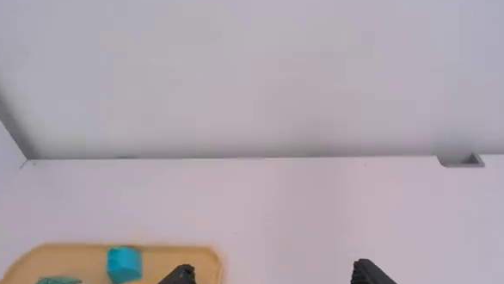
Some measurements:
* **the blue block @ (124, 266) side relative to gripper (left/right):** left
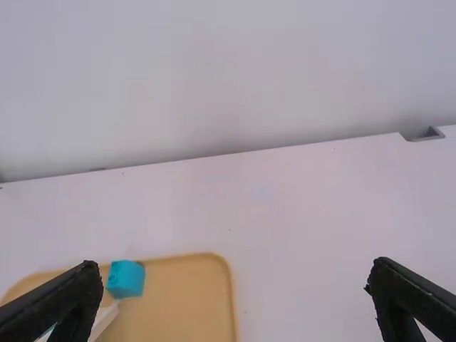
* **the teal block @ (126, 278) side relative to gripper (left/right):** left
